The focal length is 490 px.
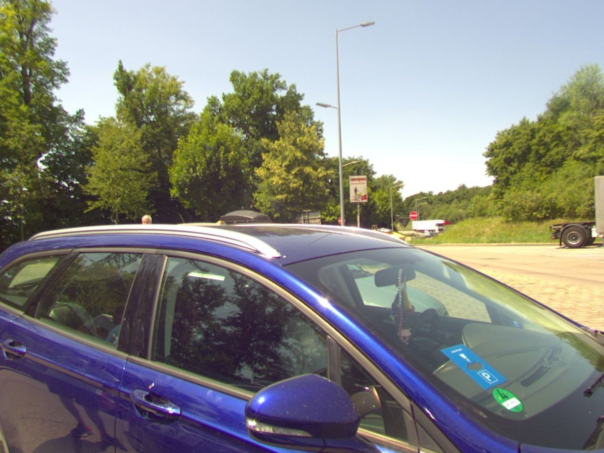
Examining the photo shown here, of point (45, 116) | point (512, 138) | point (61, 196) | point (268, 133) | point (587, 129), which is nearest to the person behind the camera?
point (45, 116)

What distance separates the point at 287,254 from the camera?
251cm

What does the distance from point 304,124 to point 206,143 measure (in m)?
11.5

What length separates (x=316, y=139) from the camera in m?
25.4

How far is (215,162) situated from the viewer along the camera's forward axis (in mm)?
34313

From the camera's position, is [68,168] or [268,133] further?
[268,133]

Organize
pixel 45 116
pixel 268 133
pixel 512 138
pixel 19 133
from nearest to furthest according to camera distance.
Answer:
pixel 19 133 → pixel 45 116 → pixel 512 138 → pixel 268 133

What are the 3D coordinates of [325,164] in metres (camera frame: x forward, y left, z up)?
(24.82, -1.12, 3.03)

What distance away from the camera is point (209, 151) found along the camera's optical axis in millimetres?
34559

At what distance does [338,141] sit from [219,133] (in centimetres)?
1128

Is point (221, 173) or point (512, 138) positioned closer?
point (221, 173)

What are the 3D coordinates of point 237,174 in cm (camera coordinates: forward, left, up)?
(3589, 485, 373)

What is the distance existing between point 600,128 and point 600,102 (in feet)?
17.9

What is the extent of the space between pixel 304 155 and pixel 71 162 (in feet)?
76.3

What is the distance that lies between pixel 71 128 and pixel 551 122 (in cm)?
4601

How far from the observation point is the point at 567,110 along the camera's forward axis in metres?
49.6

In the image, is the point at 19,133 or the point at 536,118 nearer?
the point at 19,133

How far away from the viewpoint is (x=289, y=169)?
24.6 meters

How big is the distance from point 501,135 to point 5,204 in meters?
46.0

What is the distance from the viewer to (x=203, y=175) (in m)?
34.0

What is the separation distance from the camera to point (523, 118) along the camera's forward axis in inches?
1958

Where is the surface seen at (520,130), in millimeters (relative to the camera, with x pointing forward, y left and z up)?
(49366, -21150, 9087)

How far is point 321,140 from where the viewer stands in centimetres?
2444
